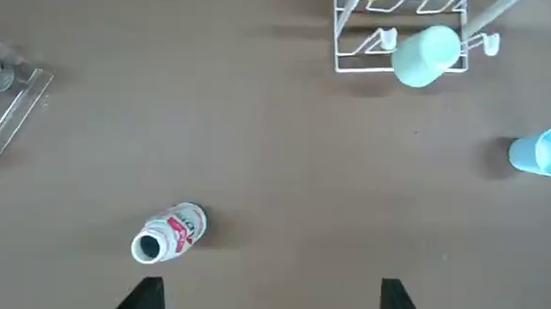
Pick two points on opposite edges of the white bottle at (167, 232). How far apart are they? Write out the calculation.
Physical size ≈ 5.9 cm
Opposite edges: (158, 215), (179, 255)
Apparent size = √((179 − 158)² + (255 − 215)²) = 45 px
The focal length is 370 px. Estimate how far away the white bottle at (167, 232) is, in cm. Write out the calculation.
Depth = focal length × physical size / apparent size = 370 × 5.9 / 45 = 48.5 cm
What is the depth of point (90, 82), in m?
0.604
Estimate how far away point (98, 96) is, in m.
0.605
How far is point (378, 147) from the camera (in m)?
0.633
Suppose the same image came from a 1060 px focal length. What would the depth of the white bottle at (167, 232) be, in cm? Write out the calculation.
Depth = focal length × physical size / apparent size = 1060 × 5.9 / 45 = 139.0 cm
